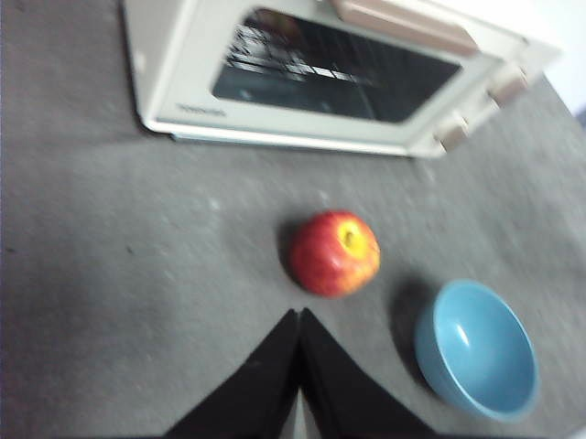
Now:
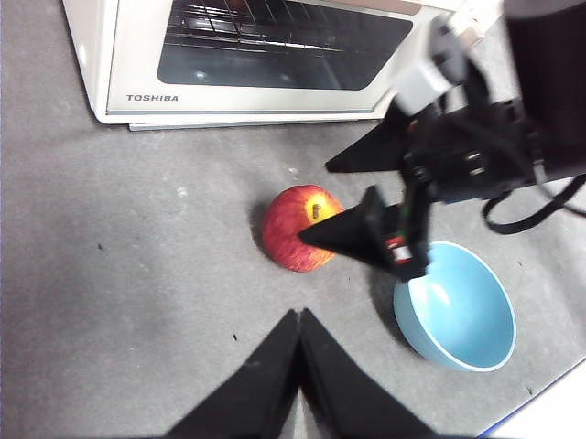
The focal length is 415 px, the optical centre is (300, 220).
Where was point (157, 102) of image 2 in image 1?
[205, 116]
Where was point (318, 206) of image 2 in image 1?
[351, 233]
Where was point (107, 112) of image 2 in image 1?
[157, 120]
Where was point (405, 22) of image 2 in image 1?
[451, 64]
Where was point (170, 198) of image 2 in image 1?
[203, 209]
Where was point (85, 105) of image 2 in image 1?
[131, 110]
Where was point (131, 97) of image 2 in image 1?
[181, 108]
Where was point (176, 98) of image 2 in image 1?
[222, 113]
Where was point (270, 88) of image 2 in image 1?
[311, 113]
